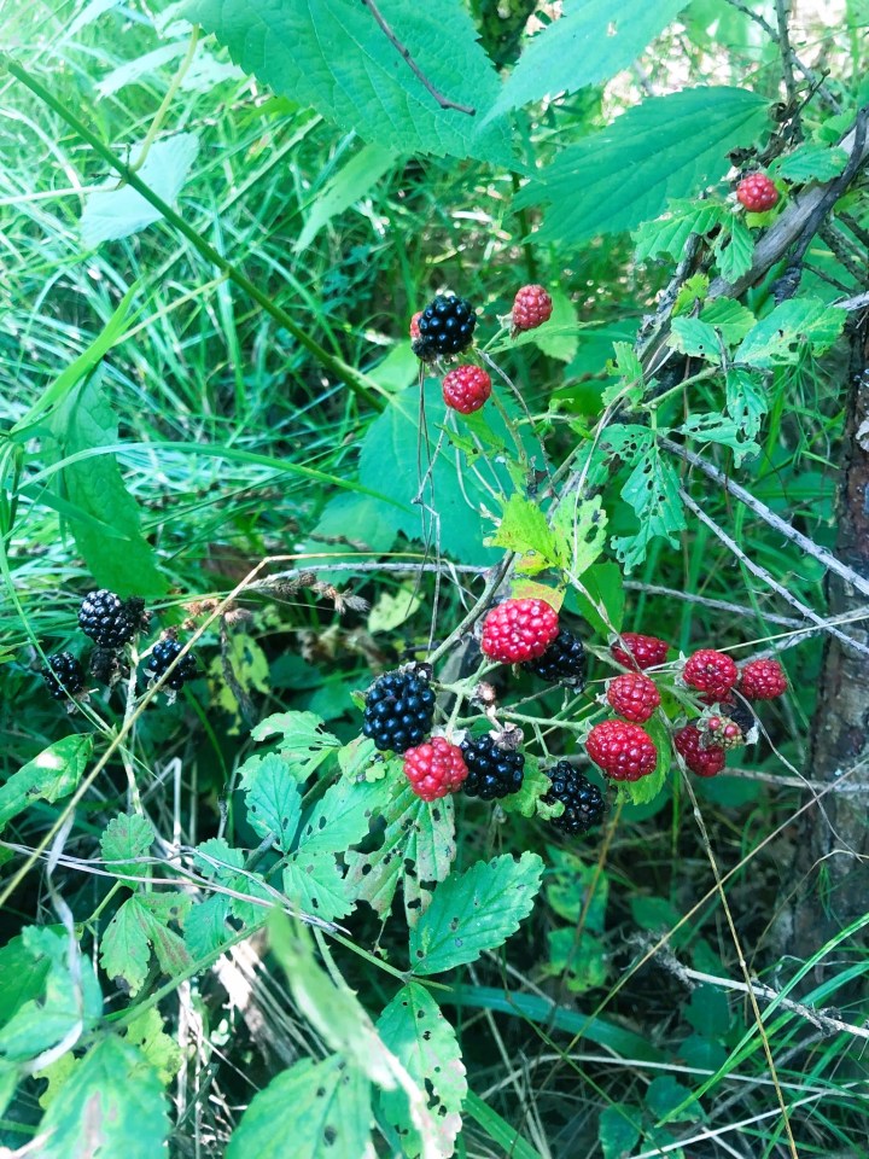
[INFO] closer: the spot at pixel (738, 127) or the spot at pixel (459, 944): spot at pixel (459, 944)
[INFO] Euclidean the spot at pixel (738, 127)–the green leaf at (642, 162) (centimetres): 2.5
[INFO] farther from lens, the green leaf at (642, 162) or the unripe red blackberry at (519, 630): green leaf
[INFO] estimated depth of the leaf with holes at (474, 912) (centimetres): 23.4
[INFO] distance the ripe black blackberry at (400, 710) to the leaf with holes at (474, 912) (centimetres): 4.5
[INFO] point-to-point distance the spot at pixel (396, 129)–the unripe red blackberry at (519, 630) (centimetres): 13.5
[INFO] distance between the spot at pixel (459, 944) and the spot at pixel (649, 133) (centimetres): 20.7
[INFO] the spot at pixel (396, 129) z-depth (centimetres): 28.3
